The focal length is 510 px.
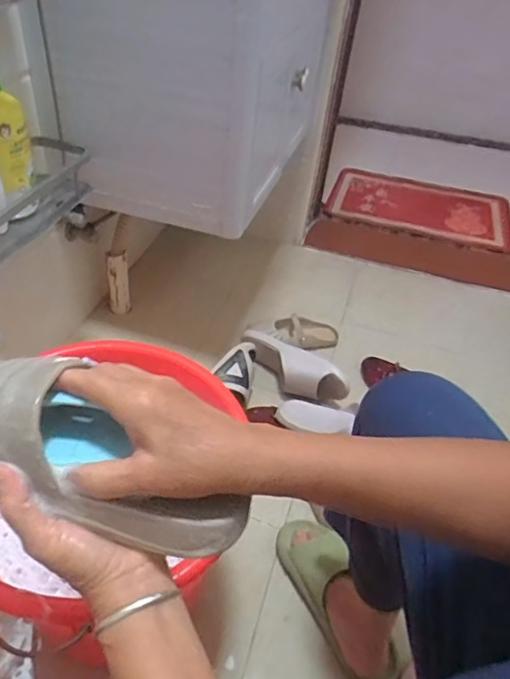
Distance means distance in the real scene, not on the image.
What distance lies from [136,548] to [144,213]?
28.88 inches

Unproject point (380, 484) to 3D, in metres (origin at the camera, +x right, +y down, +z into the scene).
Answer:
(0.076, 0.090, 0.333)

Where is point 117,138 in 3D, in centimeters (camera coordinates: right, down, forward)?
(-23.6, -34.4, 84.3)

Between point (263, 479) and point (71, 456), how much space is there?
12.4 centimetres

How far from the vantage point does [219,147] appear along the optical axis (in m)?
0.826

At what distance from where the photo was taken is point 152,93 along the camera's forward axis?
2.594ft

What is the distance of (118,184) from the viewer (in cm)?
91.3

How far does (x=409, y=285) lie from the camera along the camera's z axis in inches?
57.31

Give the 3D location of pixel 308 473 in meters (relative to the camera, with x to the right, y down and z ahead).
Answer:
(0.031, 0.082, 0.325)

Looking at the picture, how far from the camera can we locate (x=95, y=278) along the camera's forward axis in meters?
1.160

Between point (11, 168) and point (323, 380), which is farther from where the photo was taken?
point (323, 380)

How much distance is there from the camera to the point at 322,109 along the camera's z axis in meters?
1.409

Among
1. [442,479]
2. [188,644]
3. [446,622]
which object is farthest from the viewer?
[446,622]

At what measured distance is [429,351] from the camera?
1369 mm

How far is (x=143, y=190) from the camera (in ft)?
2.980

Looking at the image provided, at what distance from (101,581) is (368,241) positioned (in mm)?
1492

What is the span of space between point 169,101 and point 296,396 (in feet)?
2.067

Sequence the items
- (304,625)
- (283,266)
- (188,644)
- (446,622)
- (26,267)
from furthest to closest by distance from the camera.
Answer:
(283,266), (26,267), (304,625), (446,622), (188,644)

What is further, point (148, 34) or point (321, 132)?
point (321, 132)

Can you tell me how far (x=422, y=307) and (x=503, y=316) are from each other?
0.207 metres

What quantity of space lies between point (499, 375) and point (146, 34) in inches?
43.30

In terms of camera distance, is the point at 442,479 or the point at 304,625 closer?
the point at 442,479

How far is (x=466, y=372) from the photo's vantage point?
4.382ft
